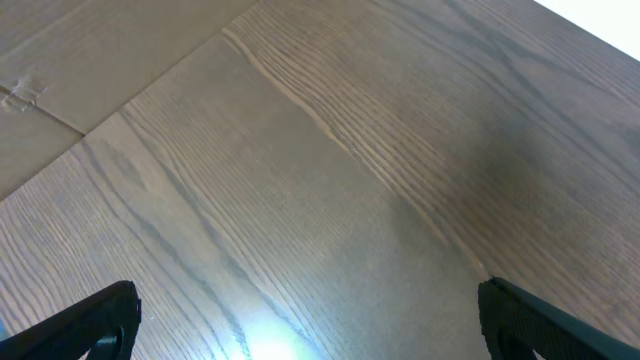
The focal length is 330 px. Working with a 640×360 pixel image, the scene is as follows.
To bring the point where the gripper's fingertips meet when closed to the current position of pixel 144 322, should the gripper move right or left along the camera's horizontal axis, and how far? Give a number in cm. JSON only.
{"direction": "left", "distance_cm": 4.8}

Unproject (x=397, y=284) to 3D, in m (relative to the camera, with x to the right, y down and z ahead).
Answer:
(0.084, 0.115, 0.361)

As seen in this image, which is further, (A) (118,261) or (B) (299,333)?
(A) (118,261)

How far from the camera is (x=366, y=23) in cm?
48.2

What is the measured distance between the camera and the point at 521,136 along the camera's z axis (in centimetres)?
40.1

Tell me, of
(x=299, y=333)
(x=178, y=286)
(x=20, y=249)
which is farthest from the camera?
(x=20, y=249)

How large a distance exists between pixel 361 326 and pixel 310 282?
7.3 centimetres

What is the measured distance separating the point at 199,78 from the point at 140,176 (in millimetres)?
165

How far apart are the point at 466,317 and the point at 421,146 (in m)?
0.202

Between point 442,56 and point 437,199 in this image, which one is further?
point 442,56

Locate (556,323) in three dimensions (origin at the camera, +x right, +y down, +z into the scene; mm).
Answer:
(48, 29, 66)

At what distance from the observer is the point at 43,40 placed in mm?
366

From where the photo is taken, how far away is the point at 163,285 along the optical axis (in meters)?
0.388

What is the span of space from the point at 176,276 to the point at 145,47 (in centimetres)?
31.4

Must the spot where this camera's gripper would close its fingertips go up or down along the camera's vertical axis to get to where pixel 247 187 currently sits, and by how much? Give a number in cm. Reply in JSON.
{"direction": "up", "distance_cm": 2.5}

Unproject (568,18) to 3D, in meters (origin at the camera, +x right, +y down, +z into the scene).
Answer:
(0.343, -0.226, 0.447)

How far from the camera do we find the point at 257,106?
0.454 m

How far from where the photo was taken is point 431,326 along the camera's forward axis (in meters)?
0.344

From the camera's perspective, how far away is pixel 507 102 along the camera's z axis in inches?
16.46

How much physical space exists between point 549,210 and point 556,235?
0.094 feet

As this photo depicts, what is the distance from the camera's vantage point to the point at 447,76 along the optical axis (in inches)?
17.29

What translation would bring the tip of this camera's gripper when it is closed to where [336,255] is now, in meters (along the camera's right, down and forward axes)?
(0.018, 0.053, 0.283)

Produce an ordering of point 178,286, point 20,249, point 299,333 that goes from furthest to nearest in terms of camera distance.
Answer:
point 20,249, point 178,286, point 299,333

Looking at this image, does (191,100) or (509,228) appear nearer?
(509,228)

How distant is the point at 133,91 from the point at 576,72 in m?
0.616

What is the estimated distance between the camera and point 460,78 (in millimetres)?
436

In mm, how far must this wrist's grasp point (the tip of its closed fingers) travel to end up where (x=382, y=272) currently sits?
289
